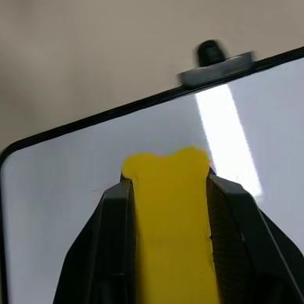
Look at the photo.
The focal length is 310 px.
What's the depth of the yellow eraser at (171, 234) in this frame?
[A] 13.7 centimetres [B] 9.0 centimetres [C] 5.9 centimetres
[B] 9.0 centimetres
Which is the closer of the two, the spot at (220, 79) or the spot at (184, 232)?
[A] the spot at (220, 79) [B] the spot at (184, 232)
[B] the spot at (184, 232)
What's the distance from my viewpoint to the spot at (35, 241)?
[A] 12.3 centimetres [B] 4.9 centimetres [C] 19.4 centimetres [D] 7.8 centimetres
[A] 12.3 centimetres
